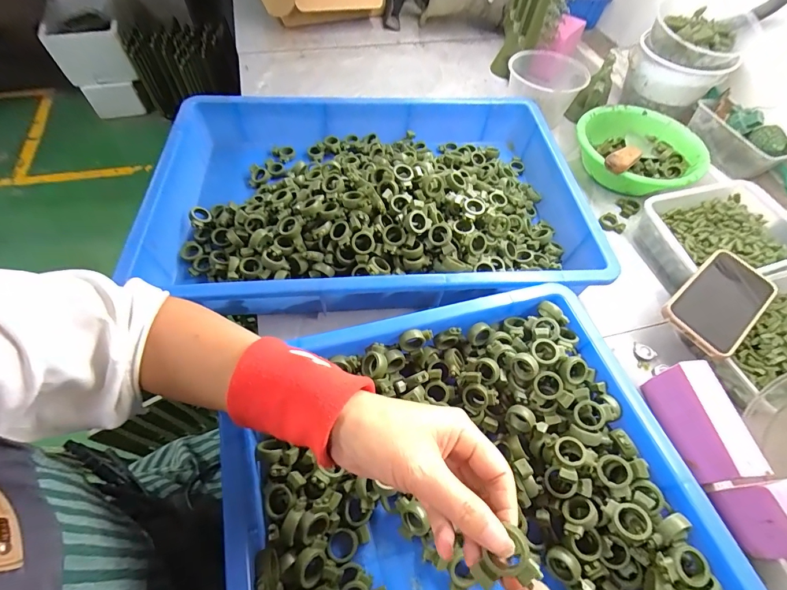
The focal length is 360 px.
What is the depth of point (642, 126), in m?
0.579
